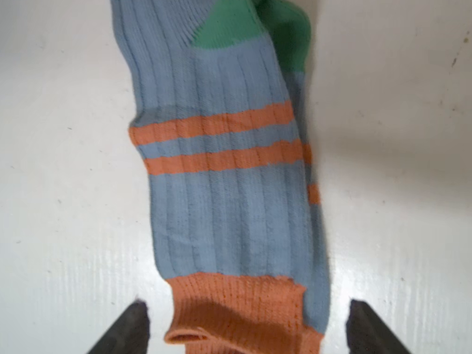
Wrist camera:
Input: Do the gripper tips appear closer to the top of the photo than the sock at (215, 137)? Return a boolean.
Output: false
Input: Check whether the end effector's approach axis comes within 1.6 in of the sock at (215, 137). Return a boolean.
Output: true
